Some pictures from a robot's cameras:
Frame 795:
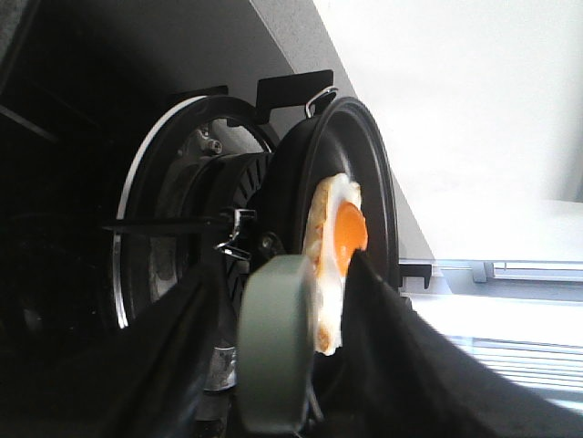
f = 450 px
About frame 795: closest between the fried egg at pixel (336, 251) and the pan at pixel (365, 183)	The fried egg.
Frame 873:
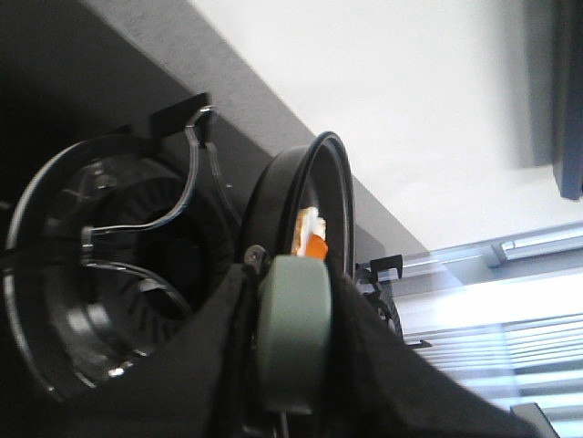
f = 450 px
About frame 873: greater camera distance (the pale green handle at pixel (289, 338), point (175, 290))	Point (175, 290).
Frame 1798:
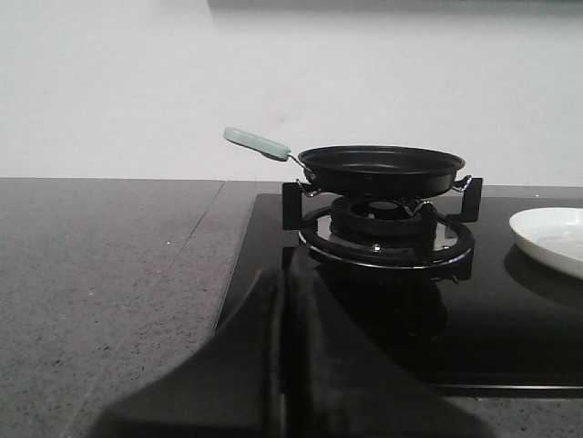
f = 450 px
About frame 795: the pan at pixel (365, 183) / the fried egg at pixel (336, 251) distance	3 inches.
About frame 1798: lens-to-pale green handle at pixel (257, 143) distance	15 inches.
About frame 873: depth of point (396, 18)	18 inches.
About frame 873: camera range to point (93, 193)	10 inches.
